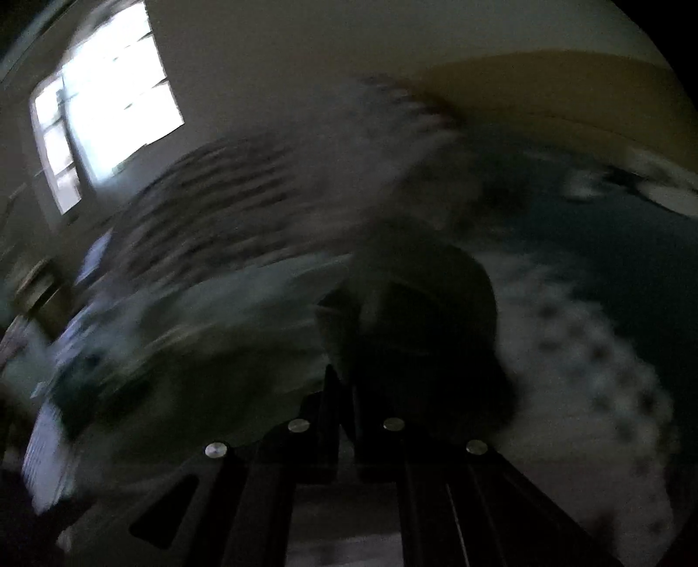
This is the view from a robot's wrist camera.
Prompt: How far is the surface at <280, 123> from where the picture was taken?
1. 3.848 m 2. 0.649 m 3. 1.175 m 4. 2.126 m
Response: 2

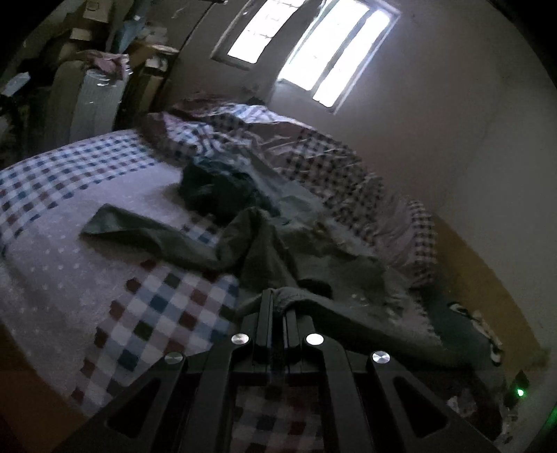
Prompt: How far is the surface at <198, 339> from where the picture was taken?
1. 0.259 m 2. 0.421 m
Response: 1

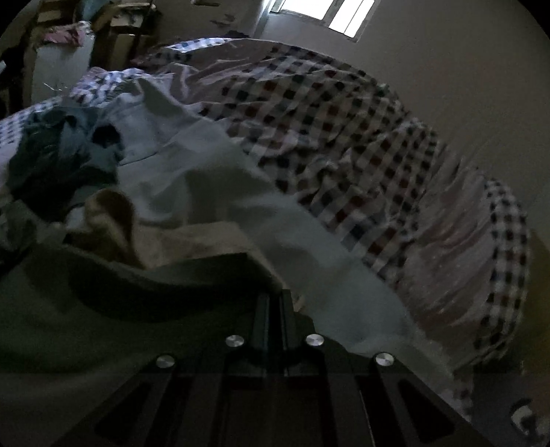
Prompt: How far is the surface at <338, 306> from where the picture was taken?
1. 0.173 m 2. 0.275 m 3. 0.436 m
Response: 2

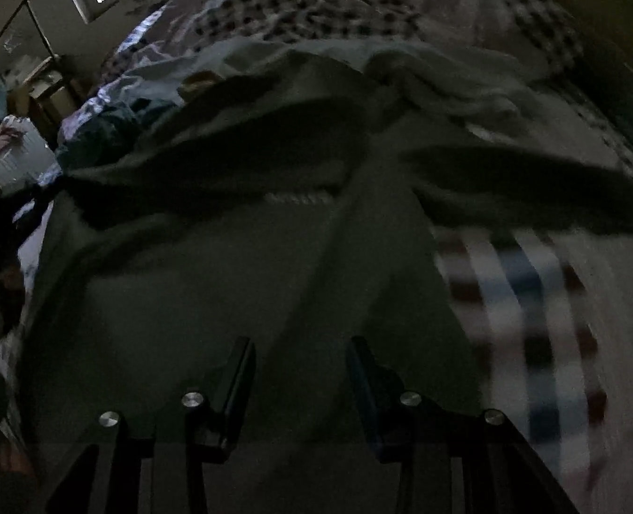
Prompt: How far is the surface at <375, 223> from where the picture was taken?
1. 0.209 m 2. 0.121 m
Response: 1

